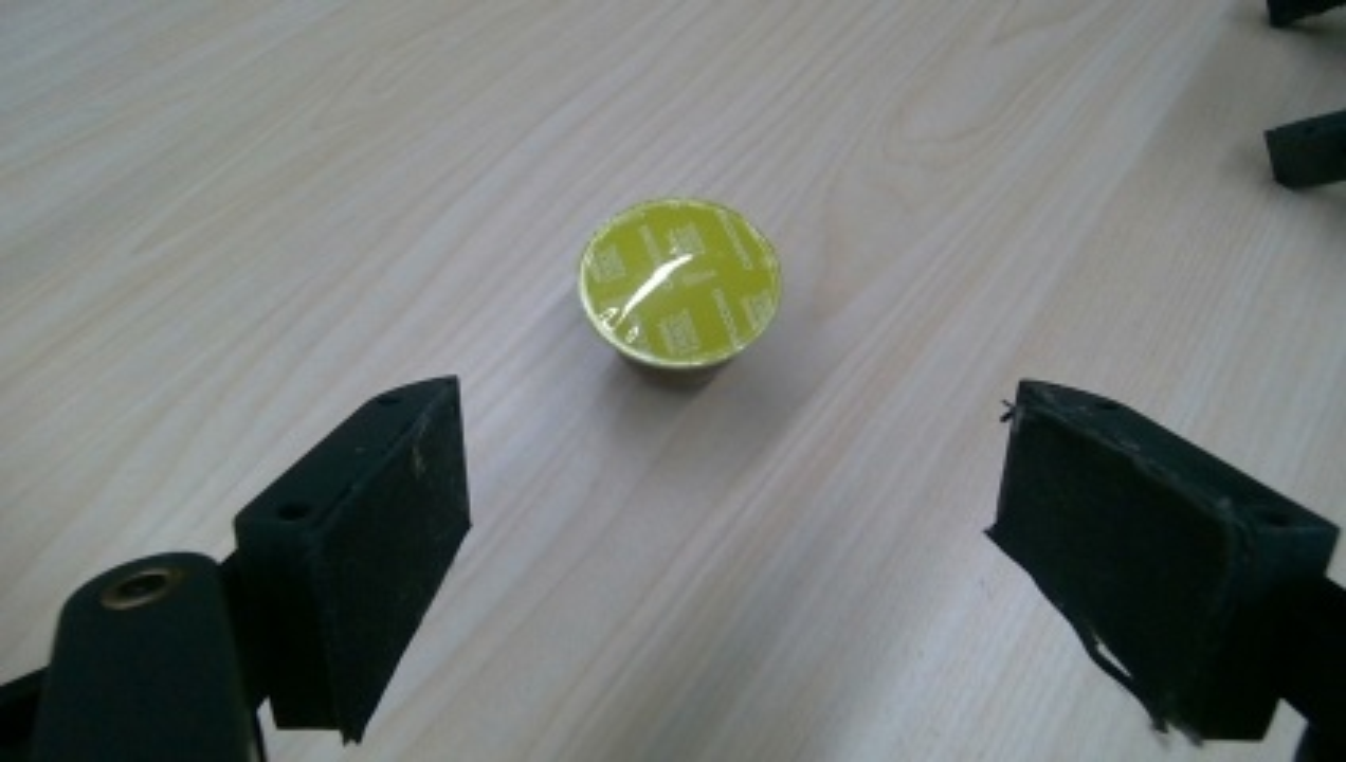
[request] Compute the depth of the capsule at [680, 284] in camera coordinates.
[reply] 17.8 centimetres
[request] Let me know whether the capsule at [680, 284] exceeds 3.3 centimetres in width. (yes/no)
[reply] Yes
